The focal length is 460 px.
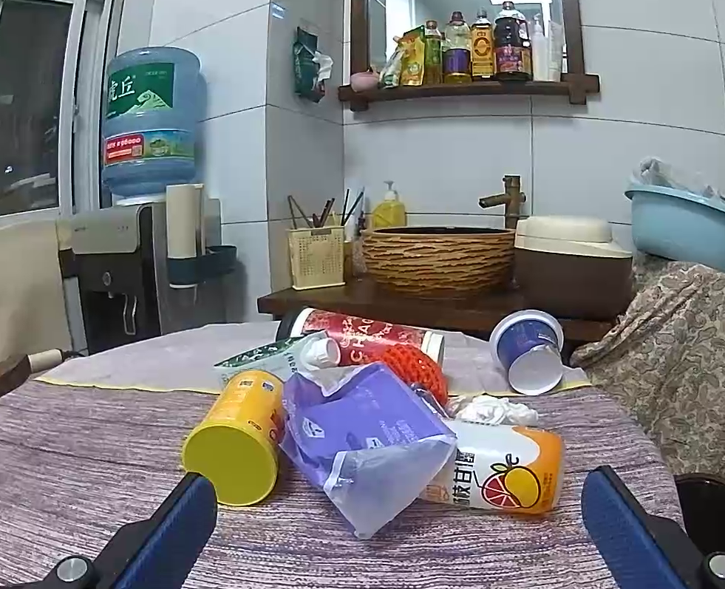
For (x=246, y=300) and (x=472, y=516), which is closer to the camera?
(x=472, y=516)

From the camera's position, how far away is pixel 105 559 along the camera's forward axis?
0.221 ft

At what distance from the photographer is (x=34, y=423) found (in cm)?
40.1

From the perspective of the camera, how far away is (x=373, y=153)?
1364mm

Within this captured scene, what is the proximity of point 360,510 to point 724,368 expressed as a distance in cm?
78.2

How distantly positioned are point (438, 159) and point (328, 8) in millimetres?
612

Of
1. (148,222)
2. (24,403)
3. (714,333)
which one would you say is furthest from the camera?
(148,222)

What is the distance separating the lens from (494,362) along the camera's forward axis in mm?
528

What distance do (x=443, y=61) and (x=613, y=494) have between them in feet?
4.211

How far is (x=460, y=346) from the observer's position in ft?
2.073

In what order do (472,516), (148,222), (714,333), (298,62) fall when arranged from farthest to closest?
(298,62) > (148,222) > (714,333) > (472,516)

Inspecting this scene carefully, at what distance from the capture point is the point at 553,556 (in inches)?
8.99

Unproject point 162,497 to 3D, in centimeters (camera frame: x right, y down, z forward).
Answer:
(-15.8, 15.1, 30.0)

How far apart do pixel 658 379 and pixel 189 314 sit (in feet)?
3.359

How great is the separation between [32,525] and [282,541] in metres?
0.205

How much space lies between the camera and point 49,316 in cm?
99.8

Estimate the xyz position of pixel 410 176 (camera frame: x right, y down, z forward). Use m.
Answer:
(0.139, -0.354, 1.329)

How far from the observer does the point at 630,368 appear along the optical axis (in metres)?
0.725

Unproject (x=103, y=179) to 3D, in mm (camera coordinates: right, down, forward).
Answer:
(-665, -310, 1007)

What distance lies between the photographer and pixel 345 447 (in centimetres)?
28.3

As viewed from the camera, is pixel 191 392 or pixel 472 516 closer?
pixel 472 516

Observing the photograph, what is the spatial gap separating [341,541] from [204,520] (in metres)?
0.194

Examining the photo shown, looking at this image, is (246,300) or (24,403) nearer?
(24,403)
